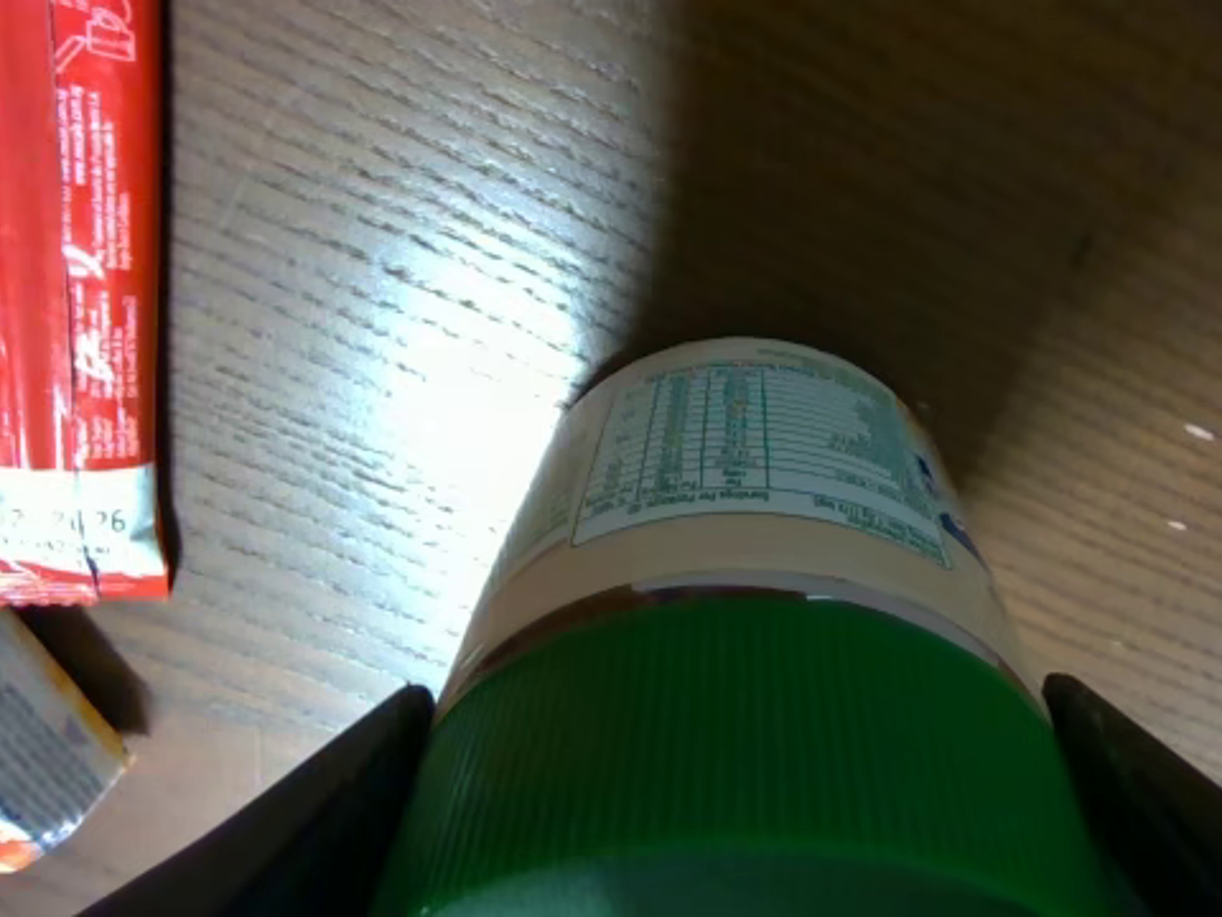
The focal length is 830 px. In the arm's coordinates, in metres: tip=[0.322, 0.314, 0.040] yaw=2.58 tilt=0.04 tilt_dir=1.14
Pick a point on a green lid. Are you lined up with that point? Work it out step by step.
Green lid: at (737, 755)
Going straight down, the gripper lands at: (725, 524)
Gap right in the picture ~ 0.001 m
Gap up in the picture ~ 0.028 m (as if seen from straight overhead; perspective puts the point's pixel below the landing spot)
Picture right, in the arm's axes = (cos(yaw), sin(yaw)) = (cos(2.58), sin(2.58)) = (-0.846, 0.533)
Picture up, in the arm's axes = (-sin(yaw), cos(yaw)) = (-0.533, -0.846)
Move = gap right * picture right + gap up * picture up = 0.001 * (-0.846, 0.533) + 0.028 * (-0.533, -0.846) = (-0.016, -0.023) m
Goal = tip + move = (0.322, 0.314) + (-0.016, -0.023) = (0.306, 0.291) m
Distance to move = sqrt((-0.016)**2 + (-0.023)**2) = 0.028 m
Lined up (within 0.02 m)? 0.028 >= 0.02, so no
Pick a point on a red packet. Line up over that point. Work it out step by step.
Red packet: at (39, 67)
Going straight down, the gripper lands at: (725, 524)
Gap right in the picture ~ -0.082 m
Gap up in the picture ~ 0.071 m
Picture right, in the arm's axes = (cos(yaw), sin(yaw)) = (cos(2.58), sin(2.58)) = (-0.846, 0.533)
Picture up, in the arm's axes = (-sin(yaw), cos(yaw)) = (-0.533, -0.846)
Move = gap right * picture right + gap up * picture up = -0.082 * (-0.846, 0.533) + 0.071 * (-0.533, -0.846) = (0.032, -0.104) m
Goal = tip + move = (0.322, 0.314) + (0.032, -0.104) = (0.354, 0.210) m
Distance to move = sqrt(0.032**2 + (-0.104)**2) = 0.109 m
Lined up to begin with (within 0.02 m)? 0.109 >= 0.02, so no
